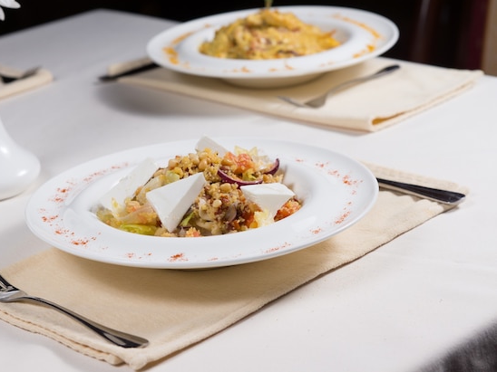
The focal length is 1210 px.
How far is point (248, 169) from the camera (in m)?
1.034
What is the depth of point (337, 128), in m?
1.278
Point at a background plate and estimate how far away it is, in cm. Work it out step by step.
Position in the image: (276, 71)
Edge pixels: (149, 55), (397, 37)
Size in the image = √((397 − 149)² + (55 − 37)²) = 249 px
True size ≈ 29.8 cm
Distance from the camera = focal length × true size / size in the image = 1210 × 29.8 / 249 = 144.8 cm
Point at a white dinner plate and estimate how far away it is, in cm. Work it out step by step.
Position in the image: (300, 230)
Edge pixels: (28, 222), (376, 195)
Size in the image = √((376 − 28)² + (222 − 195)²) = 349 px
True size ≈ 28.6 cm
Distance from the camera = focal length × true size / size in the image = 1210 × 28.6 / 349 = 99.2 cm
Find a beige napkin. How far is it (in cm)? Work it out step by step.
Position in the image: (343, 104)
Edge pixels: (120, 80), (471, 85)
Size in the image = √((471 − 120)² + (85 − 80)²) = 351 px
True size ≈ 39.3 cm
Distance from the camera = focal length × true size / size in the image = 1210 × 39.3 / 351 = 135.5 cm
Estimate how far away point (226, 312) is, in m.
0.912
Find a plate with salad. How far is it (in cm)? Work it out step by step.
Position in the image: (202, 202)
Edge pixels: (25, 215), (376, 188)
Size in the image = √((376 − 25)² + (215 − 188)²) = 352 px
True size ≈ 29.1 cm
Distance from the camera = focal length × true size / size in the image = 1210 × 29.1 / 352 = 100.0 cm
